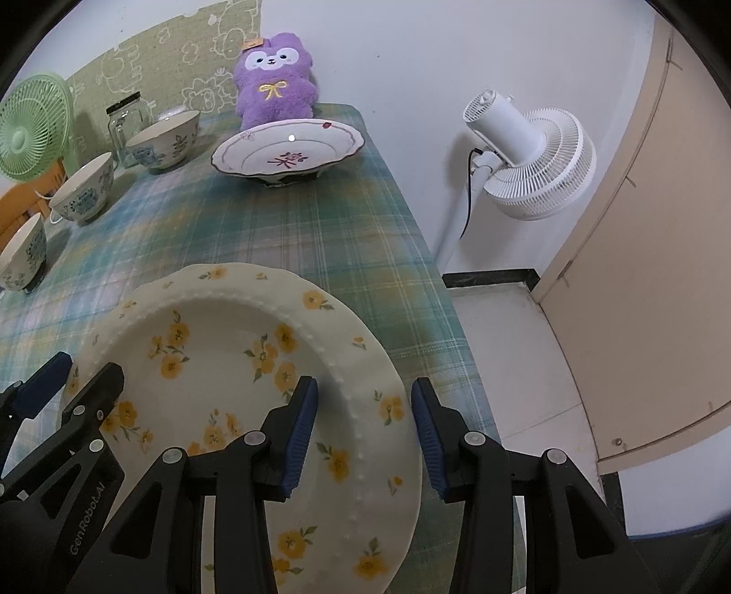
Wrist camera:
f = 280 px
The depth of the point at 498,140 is 406 mm.
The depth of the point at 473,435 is 77 mm.
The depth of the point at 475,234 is 886 mm.
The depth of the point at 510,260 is 1040 mm.
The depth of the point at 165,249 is 211 mm.
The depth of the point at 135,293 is 134 mm.
